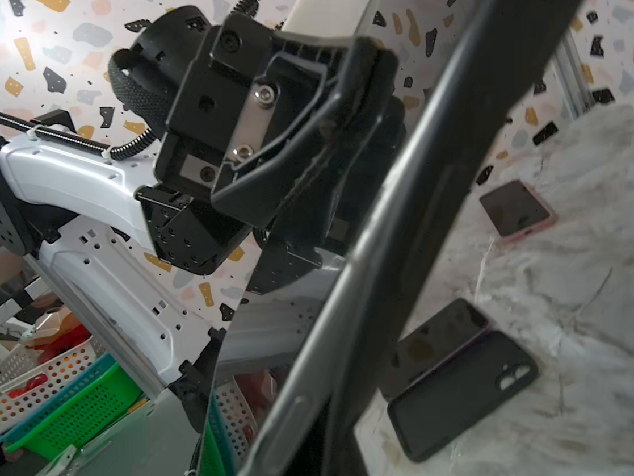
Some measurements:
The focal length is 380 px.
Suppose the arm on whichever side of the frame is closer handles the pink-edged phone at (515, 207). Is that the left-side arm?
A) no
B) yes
A)
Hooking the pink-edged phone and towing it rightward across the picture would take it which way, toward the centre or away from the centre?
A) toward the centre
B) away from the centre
B)
